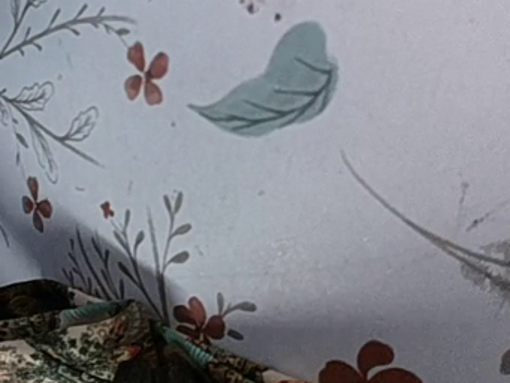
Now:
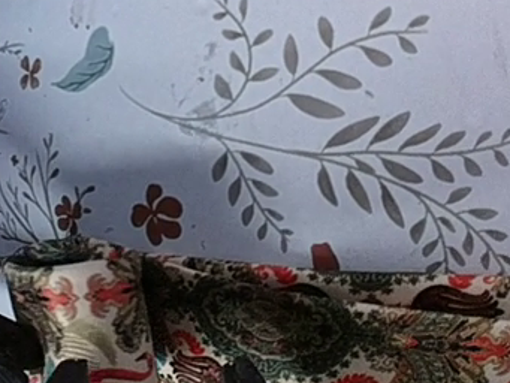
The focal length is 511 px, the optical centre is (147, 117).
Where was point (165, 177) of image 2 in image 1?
[406, 338]
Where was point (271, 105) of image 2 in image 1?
out of view
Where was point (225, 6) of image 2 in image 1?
out of view
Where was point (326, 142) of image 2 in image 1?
out of view
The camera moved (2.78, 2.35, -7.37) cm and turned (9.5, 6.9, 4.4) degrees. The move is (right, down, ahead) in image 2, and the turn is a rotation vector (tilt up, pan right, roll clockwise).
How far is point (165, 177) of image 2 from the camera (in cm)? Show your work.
In image 1: (406, 338)
Lens distortion: too large to triangulate
Estimated depth: about 13.4 cm
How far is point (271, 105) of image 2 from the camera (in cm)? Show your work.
In image 1: out of view, so can't triangulate
Estimated depth: about 11.4 cm
